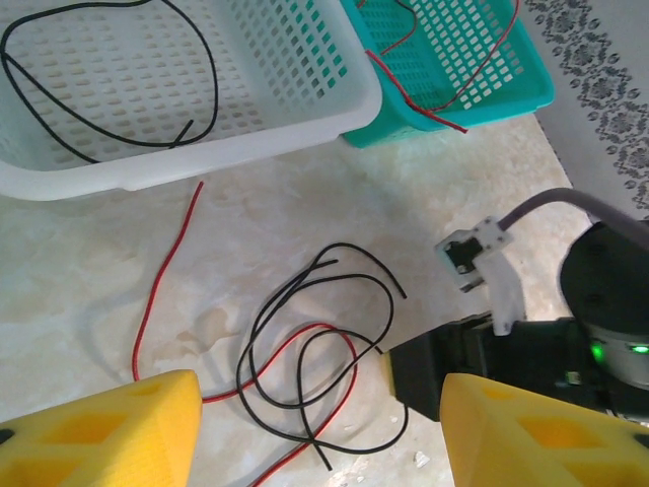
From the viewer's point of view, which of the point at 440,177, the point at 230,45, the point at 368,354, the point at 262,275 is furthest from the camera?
the point at 440,177

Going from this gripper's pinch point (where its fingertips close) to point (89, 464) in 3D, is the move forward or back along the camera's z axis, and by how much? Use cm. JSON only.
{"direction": "back", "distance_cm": 3.7}

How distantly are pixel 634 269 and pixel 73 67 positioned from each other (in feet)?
1.229

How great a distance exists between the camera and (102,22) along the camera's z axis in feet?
1.051

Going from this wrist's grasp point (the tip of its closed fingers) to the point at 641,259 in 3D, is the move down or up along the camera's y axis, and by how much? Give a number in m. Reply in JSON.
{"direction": "up", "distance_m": 0.029}

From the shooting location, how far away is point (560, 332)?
0.735 feet

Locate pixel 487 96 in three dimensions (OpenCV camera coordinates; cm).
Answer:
(20.8, -18.4, 48.5)

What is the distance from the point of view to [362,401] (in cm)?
33.4

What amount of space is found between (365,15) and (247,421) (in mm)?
470

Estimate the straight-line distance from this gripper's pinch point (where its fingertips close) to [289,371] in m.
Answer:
0.229

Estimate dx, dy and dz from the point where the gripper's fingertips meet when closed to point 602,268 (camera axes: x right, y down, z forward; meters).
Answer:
(0.128, -0.025, 0.085)

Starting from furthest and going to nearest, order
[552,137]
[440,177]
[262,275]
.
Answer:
[552,137] → [440,177] → [262,275]

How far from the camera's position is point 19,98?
27.0 centimetres

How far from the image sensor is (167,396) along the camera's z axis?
0.077 m

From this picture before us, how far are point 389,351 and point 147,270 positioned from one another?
186mm

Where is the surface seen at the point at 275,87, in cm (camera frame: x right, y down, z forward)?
(-3.8, -14.4, 35.9)

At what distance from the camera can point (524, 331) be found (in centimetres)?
23.9

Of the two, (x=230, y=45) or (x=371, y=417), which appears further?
(x=230, y=45)

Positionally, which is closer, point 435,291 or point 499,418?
point 499,418

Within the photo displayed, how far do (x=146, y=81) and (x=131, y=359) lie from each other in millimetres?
218

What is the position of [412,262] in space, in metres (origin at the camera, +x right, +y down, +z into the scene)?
(0.096, 0.016, 0.407)

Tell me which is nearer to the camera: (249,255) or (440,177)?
(249,255)

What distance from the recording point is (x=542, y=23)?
636 mm

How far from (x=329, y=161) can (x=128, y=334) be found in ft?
0.778

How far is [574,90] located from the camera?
0.627 meters

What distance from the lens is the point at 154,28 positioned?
0.341m

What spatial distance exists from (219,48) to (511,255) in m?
0.401
